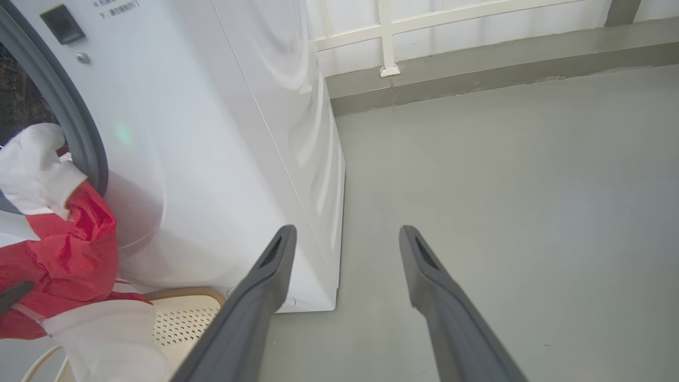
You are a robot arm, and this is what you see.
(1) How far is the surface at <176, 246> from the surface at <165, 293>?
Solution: The distance from the surface at <176, 246> to the surface at <165, 293> is 13.7 cm.
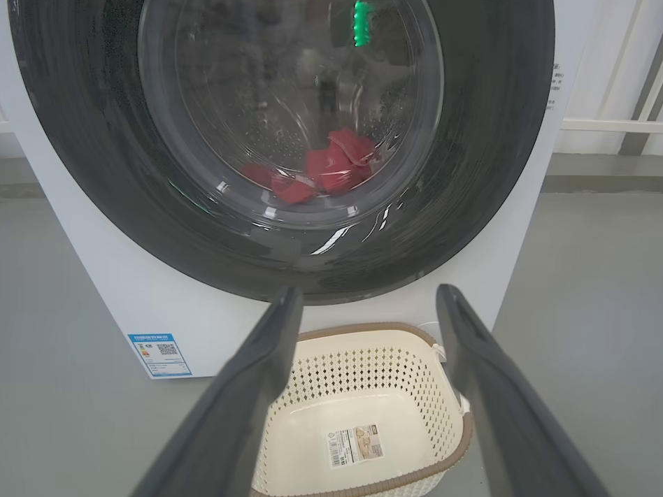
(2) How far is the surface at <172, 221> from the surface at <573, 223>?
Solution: The distance from the surface at <172, 221> to the surface at <573, 223> is 106.6 cm.
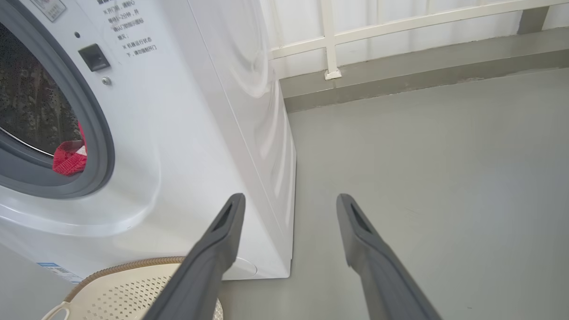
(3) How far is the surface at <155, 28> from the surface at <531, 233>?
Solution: The distance from the surface at <155, 28> to the surface at <531, 233> is 64.9 cm.
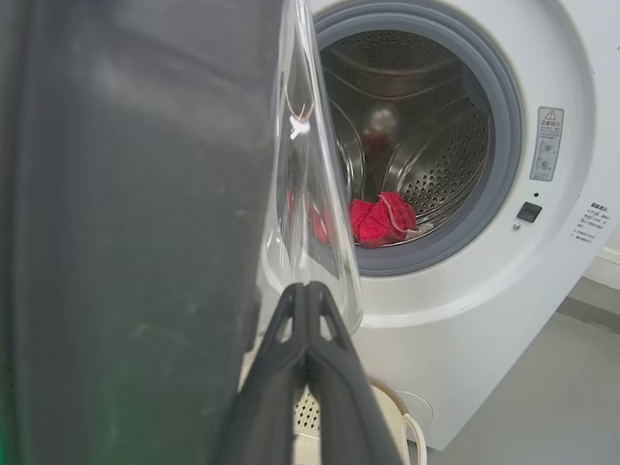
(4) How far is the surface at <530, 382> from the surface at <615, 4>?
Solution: The distance from the surface at <530, 382> to the surface at <615, 4> is 81.7 cm.
